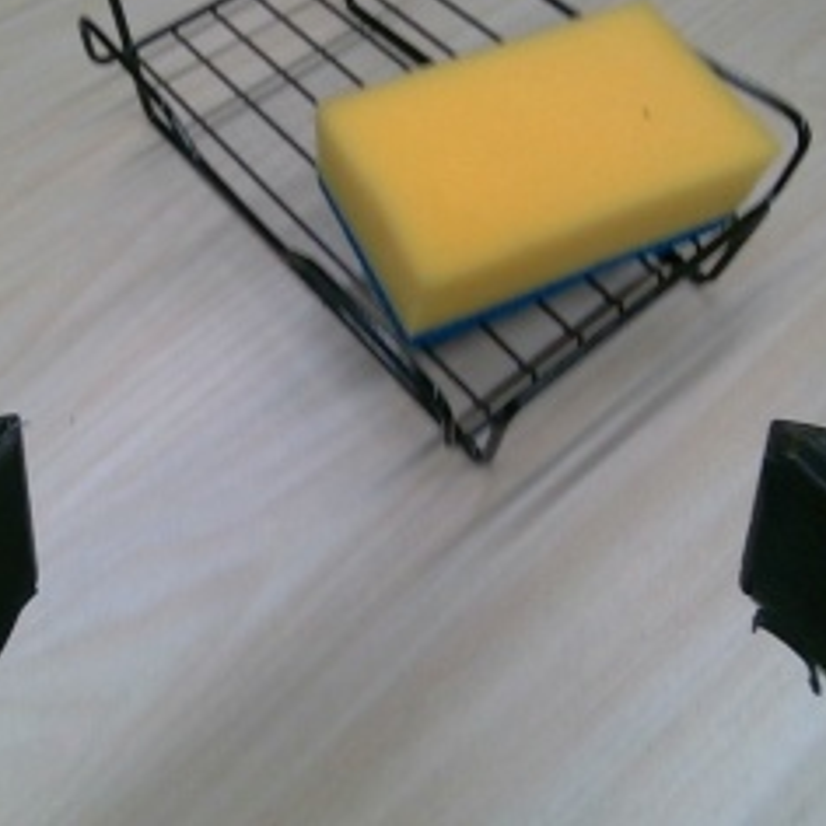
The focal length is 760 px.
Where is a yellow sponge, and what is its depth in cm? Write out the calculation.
Location: (526, 162)
Endpoints: (346, 230), (720, 81)
Span in pixels = √((720 - 346)² + (230 - 81)²) = 403 px
Physical span ≈ 11.4 cm
Depth = focal length · physical span / span in pixels = 760 · 11.4 / 403 = 21.5 cm
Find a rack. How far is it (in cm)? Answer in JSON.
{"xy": [239, 64], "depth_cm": 32.0}
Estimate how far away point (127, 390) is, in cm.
25.4
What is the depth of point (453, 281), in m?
0.197
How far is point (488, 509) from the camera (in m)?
0.231
